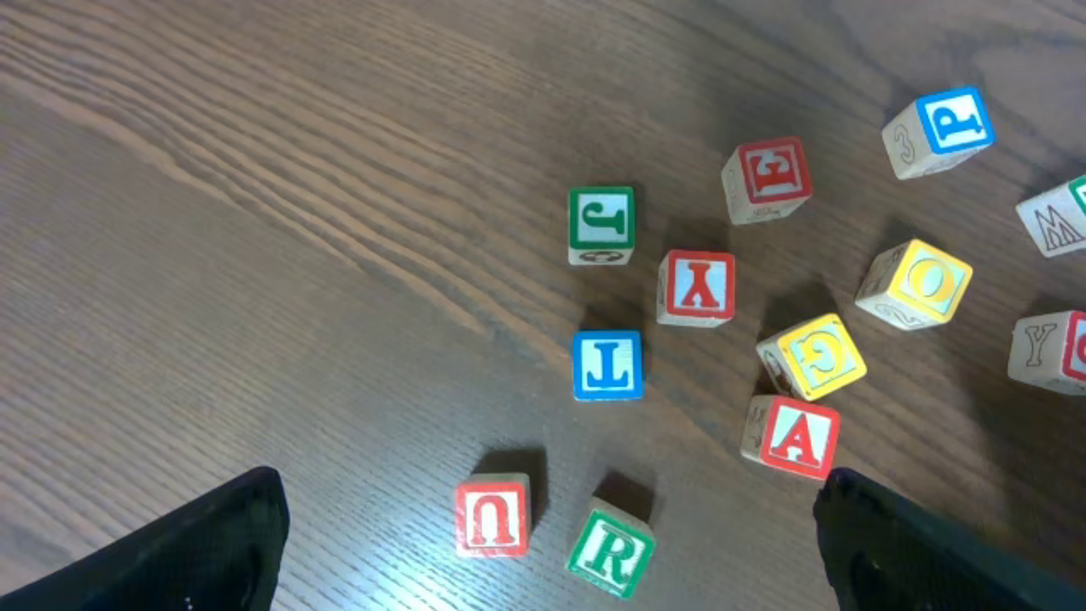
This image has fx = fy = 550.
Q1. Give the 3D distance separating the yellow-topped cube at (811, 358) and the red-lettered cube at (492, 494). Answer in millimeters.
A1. roughly 150 mm

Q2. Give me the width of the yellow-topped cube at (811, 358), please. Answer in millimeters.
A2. Maybe 37 mm.

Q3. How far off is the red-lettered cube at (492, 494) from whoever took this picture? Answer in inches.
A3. The depth is 9.3 in.

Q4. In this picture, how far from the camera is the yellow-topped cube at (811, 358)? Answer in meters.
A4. About 0.239 m from the camera.

